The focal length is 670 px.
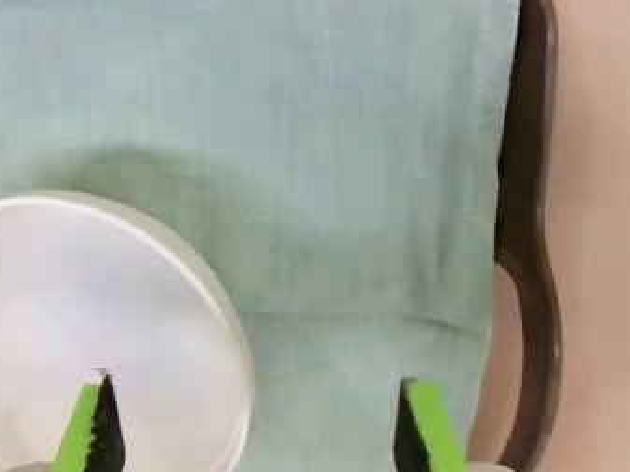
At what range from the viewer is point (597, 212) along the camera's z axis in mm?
214

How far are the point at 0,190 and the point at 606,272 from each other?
216mm

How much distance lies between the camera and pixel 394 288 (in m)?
0.22

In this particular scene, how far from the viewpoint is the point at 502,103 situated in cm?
18.8

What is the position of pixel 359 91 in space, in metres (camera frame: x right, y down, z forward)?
(0.014, -0.043, 0.197)

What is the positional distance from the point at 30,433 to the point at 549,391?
16.3cm

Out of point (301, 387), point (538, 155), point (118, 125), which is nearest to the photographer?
point (538, 155)

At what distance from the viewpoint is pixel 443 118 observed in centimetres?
19.5

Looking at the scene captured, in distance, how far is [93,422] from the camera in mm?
127

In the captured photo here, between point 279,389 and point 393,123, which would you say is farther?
point 279,389

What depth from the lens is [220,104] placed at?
0.676 feet

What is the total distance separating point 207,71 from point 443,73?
7.1cm

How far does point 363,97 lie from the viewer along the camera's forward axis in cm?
19.8

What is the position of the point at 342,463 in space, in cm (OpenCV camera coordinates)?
(1.2, 8.6, 24.6)

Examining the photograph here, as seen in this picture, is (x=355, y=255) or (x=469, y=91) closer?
(x=469, y=91)

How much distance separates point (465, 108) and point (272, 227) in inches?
2.84

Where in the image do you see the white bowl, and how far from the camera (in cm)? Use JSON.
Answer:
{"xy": [75, 331], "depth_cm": 19.8}

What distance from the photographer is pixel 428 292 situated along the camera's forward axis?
0.711ft
